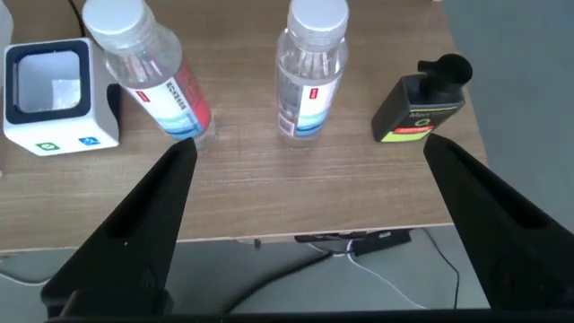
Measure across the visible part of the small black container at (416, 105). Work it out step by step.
True span: about 14.0 cm
Endpoints: (377, 141), (466, 61)
Apparent span = sqrt((466 - 377)^2 + (141 - 61)^2) = 120 px
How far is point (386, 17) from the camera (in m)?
0.45
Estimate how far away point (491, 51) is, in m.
1.27
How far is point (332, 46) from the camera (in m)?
0.21
